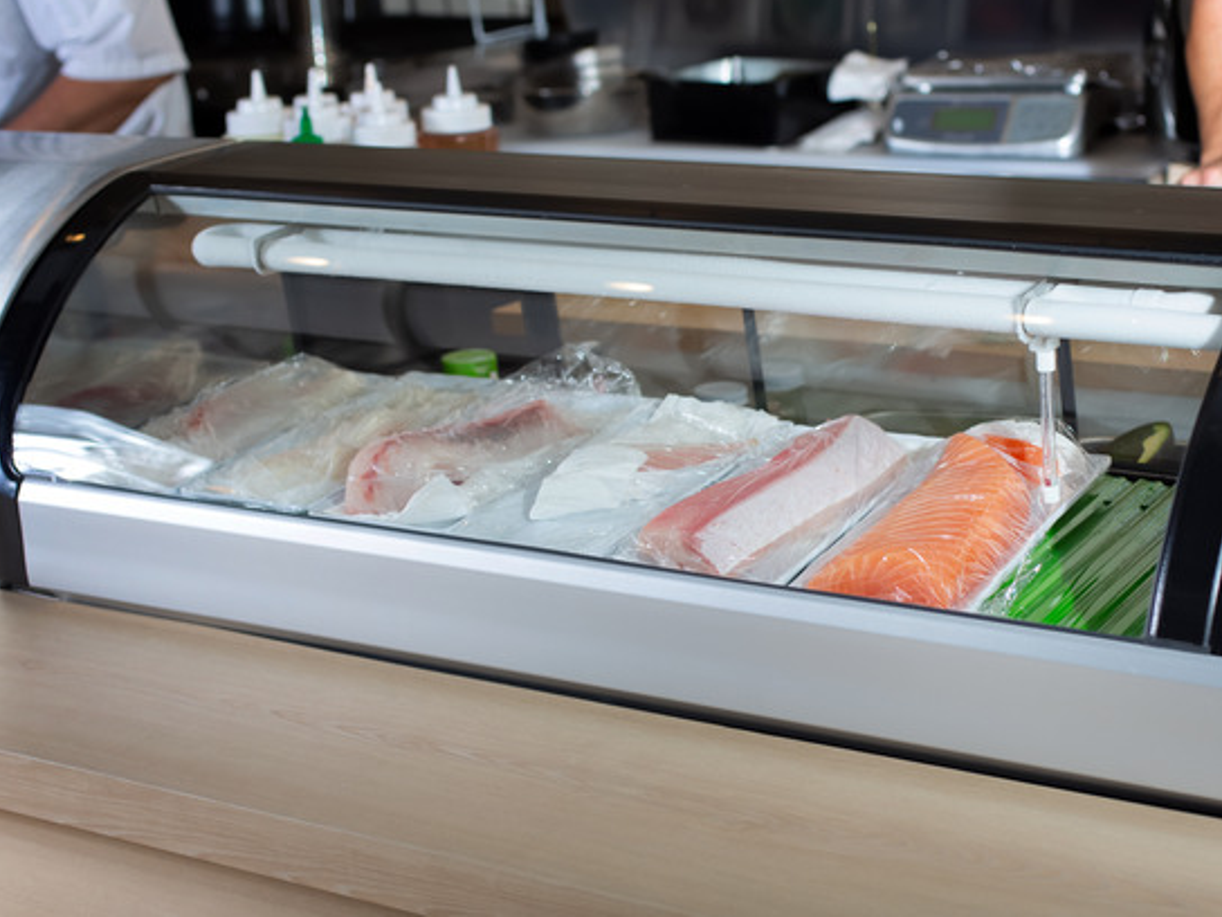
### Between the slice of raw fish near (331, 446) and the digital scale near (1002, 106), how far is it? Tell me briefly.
About 5.2 ft.

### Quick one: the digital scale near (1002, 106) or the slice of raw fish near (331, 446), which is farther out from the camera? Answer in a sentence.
The digital scale is further.

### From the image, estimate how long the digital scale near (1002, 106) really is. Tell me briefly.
Maybe 1.1 ft.

